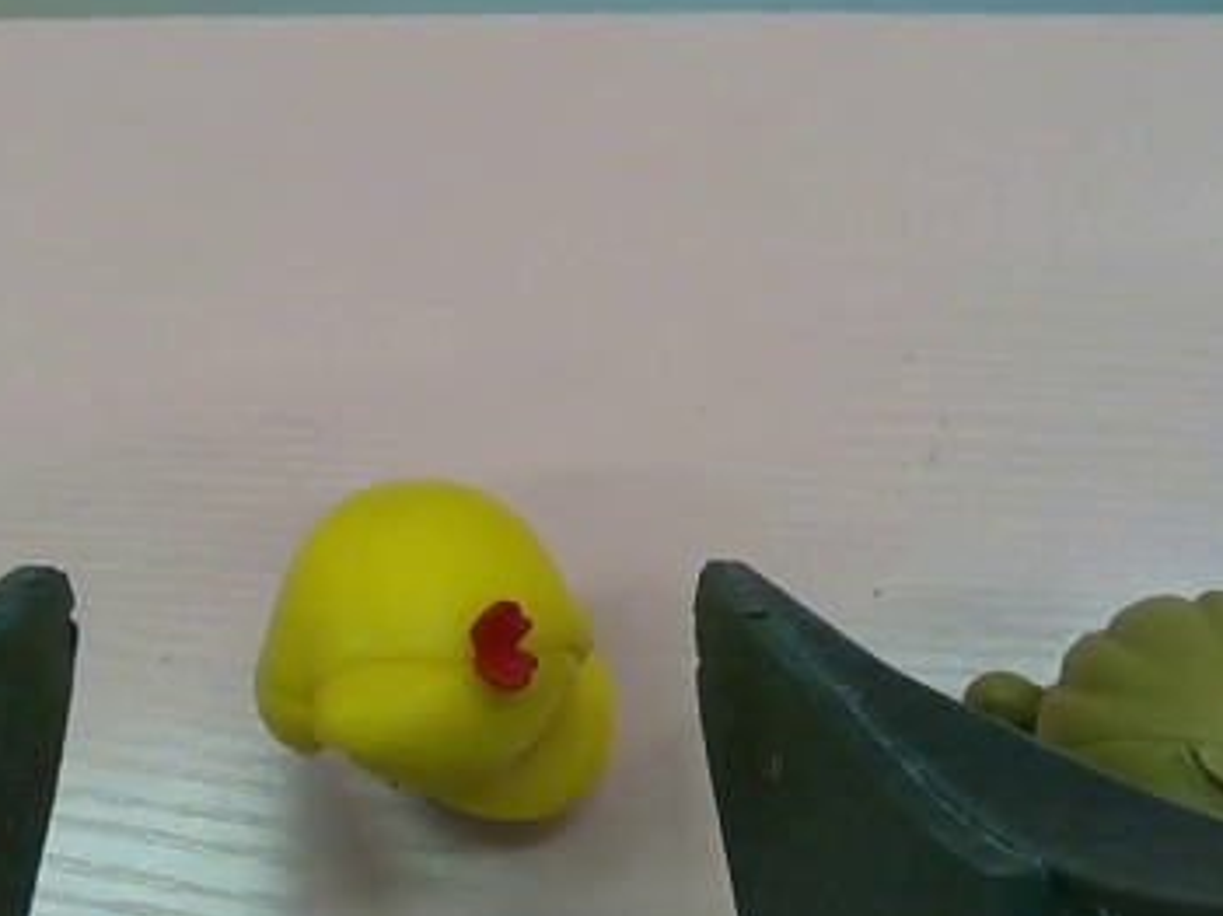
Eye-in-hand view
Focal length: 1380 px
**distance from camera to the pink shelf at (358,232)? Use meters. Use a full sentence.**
The distance between the lens and the pink shelf at (358,232) is 0.230 meters.

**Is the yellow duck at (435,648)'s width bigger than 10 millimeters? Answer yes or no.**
yes

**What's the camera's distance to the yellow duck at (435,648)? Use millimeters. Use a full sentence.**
The yellow duck at (435,648) lies at roughly 141 millimeters from the camera.

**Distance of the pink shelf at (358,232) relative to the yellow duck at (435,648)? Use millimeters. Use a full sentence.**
The distance separating the yellow duck at (435,648) and the pink shelf at (358,232) is roughly 105 millimeters.

